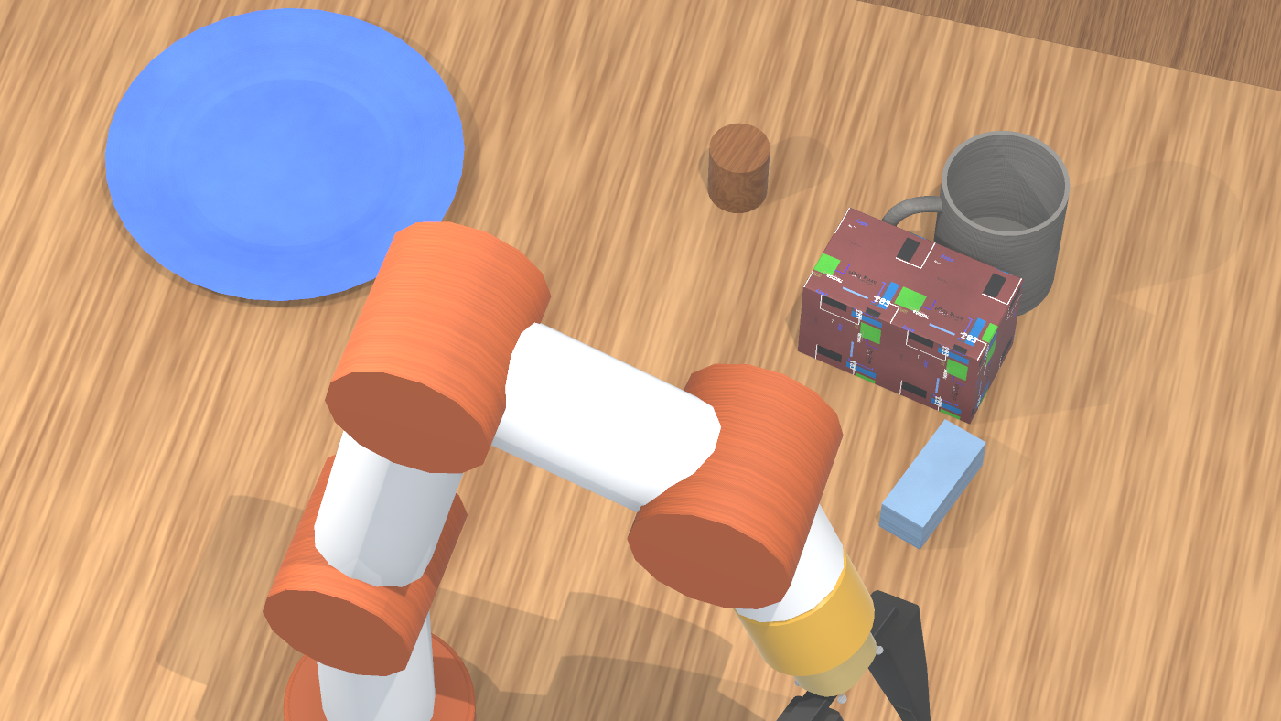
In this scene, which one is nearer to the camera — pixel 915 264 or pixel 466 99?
pixel 915 264

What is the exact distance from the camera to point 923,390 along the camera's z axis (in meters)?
2.422

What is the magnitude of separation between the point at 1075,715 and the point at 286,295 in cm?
55.1

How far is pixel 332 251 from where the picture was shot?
248.1 centimetres

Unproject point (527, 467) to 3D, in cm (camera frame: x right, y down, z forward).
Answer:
(-6.9, 6.5, 240.9)

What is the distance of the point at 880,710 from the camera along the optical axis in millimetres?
2323

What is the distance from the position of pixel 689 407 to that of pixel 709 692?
0.416 metres

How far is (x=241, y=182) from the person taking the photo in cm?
251.4

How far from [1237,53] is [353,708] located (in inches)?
66.78

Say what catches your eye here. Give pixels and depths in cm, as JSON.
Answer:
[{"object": "cylinder", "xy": [738, 167], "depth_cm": 247.5}, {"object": "box", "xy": [909, 315], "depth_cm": 238.3}]

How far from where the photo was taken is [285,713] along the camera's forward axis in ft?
7.483

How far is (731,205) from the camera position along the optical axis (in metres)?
2.504

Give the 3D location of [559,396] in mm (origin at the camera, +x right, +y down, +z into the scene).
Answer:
(-39, 18, 1919)

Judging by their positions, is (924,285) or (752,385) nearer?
(752,385)

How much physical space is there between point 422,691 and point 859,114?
53.8 centimetres

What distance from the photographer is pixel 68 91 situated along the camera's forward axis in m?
2.555

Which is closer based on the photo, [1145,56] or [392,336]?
[392,336]

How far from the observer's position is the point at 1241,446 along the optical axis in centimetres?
242.3
